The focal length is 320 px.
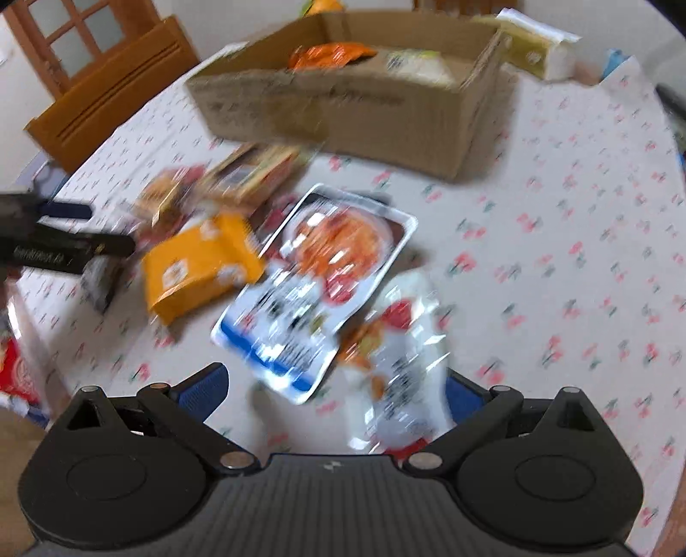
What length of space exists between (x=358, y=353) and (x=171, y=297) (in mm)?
117

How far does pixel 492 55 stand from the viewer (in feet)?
0.648

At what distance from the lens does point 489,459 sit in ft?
0.172

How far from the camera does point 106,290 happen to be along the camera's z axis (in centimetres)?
21.8

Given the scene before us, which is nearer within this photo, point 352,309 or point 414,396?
point 414,396

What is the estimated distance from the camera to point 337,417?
0.510 ft

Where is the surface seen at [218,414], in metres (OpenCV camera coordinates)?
(-0.065, 0.070, 0.167)

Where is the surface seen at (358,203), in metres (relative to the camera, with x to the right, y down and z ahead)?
(0.016, -0.054, 0.187)

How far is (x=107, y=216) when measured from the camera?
28.6cm

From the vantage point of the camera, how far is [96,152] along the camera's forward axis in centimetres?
39.4

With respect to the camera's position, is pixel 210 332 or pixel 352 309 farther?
pixel 210 332

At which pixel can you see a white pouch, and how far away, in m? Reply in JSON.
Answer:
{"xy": [399, 369], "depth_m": 0.146}

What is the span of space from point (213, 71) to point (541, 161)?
325 mm

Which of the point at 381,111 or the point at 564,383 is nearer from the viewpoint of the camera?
the point at 564,383

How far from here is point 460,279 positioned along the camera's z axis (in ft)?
0.588

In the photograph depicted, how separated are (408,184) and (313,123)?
0.086 meters

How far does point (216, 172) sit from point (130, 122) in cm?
37.7

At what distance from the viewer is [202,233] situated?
20.0 centimetres
